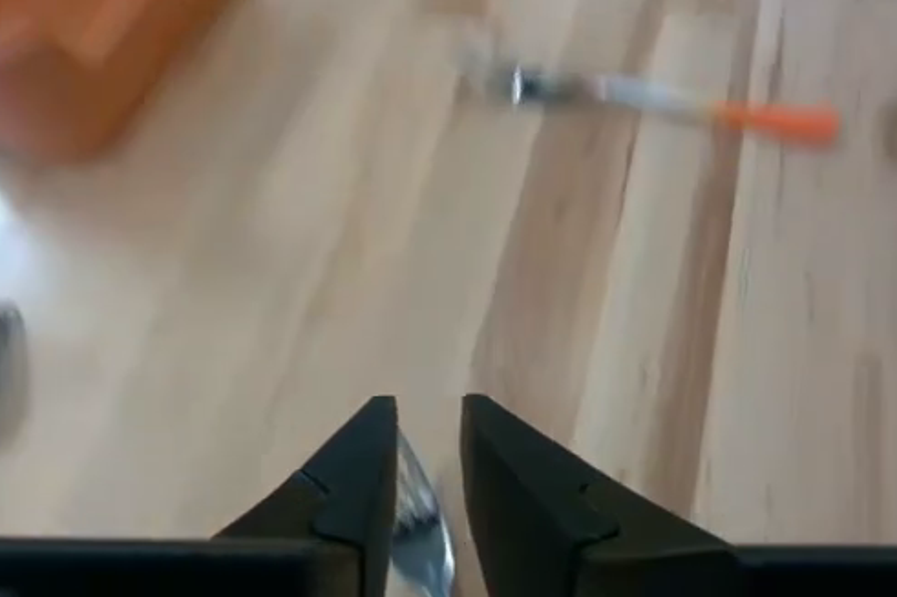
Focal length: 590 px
1. Which side should I shove the thin orange handle from, right or left, so it slides out of the frame across the closer side edge?
left
2. Were the thin orange handle exchanged with an item placed at the very middle of the picture, in which direction, left or right, would the item be carried?
right
